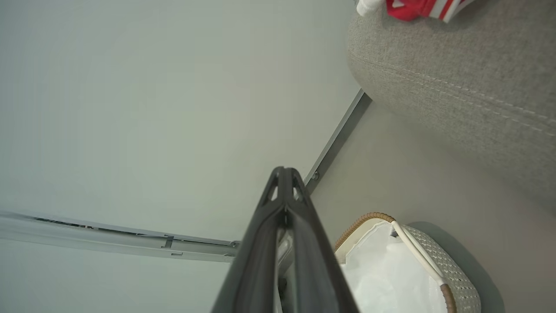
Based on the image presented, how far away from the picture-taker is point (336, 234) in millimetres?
694

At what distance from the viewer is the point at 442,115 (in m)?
0.193

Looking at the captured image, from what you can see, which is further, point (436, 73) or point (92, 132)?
point (92, 132)

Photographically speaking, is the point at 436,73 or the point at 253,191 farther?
the point at 253,191

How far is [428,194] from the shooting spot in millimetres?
468

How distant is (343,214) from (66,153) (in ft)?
2.763

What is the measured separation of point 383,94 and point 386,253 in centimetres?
35.1

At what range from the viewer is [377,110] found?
68.0 centimetres

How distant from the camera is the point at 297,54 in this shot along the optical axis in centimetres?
57.9

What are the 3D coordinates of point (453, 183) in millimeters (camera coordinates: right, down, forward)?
(363, 58, 429)

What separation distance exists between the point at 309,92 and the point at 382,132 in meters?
0.251

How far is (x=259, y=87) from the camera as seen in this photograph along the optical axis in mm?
603

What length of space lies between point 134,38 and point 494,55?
0.631m

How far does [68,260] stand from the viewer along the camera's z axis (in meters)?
0.581

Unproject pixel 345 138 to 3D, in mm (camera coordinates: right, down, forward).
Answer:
(252, -65, 791)

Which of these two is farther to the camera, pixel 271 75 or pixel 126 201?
pixel 126 201

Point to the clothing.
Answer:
(417, 8)

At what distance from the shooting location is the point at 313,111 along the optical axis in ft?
2.206
